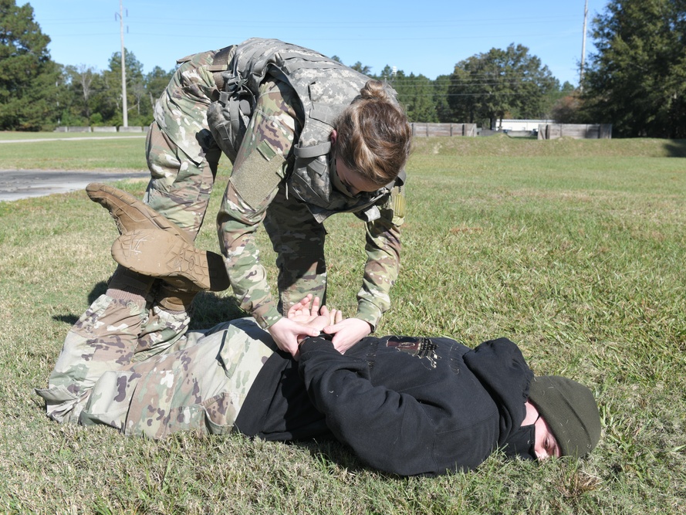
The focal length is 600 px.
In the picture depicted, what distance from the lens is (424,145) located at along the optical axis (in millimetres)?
25403

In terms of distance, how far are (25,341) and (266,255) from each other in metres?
2.40

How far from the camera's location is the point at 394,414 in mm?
1977

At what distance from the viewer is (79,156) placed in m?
20.5

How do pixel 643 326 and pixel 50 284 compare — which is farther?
pixel 50 284

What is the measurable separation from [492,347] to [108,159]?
724 inches

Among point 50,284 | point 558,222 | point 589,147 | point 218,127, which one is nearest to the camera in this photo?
point 218,127

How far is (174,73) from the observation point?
3.20 metres

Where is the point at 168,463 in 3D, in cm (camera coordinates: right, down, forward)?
(-64, 76, 221)

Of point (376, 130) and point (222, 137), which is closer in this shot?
point (376, 130)

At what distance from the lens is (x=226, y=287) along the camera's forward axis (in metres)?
3.19

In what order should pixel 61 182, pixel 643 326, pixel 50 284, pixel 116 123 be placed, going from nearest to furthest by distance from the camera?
1. pixel 643 326
2. pixel 50 284
3. pixel 61 182
4. pixel 116 123

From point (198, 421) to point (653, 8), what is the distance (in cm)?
4483

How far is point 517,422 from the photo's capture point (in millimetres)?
2222

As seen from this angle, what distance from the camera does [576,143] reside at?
26621 mm

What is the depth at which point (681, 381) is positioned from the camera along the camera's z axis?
2.89m

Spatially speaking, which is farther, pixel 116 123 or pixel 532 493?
pixel 116 123

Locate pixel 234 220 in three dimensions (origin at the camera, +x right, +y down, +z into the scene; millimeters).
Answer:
(-435, -150, 2414)

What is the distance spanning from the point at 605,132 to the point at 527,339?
35294 mm

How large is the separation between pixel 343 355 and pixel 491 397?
1.90ft

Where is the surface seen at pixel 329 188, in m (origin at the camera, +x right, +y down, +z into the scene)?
(-0.06, -0.29, 2.50)

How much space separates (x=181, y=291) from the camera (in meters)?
3.18

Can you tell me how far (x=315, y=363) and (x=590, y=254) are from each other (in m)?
3.64
